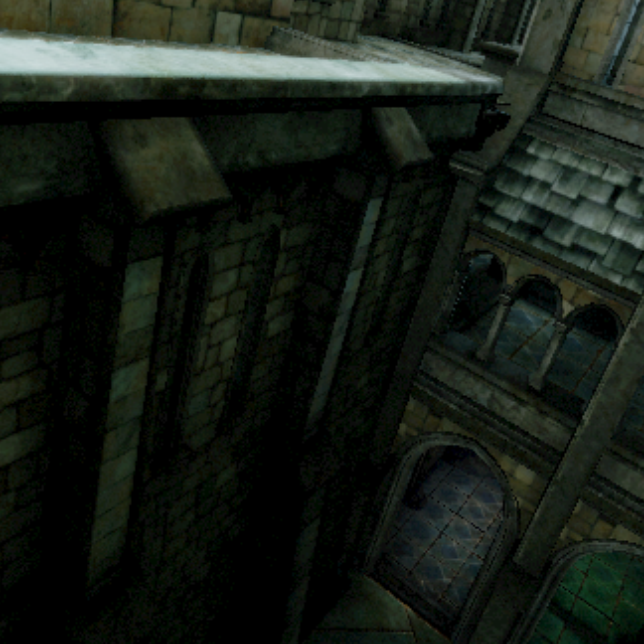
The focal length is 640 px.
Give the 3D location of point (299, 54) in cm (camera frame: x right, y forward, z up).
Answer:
(-35, 976, 429)

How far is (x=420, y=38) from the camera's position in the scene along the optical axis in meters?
16.0

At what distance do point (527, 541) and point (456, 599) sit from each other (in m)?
4.09

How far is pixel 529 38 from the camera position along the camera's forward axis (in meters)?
9.52

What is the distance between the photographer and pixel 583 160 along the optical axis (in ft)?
31.3

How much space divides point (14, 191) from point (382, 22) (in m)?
12.7

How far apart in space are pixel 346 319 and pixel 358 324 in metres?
1.62

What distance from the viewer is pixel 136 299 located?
4.81 meters

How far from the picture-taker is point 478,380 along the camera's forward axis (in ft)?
35.4

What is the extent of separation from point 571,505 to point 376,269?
4.96 m

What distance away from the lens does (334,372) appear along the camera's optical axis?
8487 millimetres

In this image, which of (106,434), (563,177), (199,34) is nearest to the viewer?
(106,434)

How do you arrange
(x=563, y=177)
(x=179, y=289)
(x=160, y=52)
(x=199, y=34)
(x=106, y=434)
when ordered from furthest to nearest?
(x=563, y=177)
(x=199, y=34)
(x=179, y=289)
(x=106, y=434)
(x=160, y=52)

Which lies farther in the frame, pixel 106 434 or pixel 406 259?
pixel 406 259

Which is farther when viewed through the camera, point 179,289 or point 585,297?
point 585,297

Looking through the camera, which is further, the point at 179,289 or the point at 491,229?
the point at 491,229

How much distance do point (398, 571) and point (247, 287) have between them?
10.1 meters

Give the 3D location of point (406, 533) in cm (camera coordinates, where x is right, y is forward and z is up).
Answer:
(205, 1562, -490)

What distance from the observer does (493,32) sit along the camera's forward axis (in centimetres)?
1937

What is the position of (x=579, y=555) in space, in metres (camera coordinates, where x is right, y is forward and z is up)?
(4.39, 11.05, -3.89)

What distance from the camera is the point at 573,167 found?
953cm

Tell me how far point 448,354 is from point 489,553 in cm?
403

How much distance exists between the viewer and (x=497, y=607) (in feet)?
37.3
